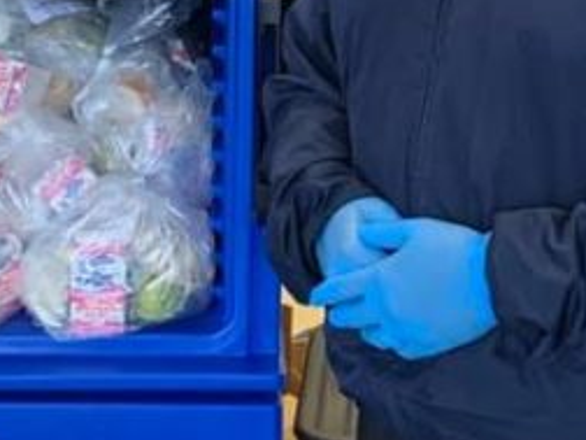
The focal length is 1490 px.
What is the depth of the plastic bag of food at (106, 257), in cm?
136.5
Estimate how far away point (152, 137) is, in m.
1.425
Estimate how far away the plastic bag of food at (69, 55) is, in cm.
143.5
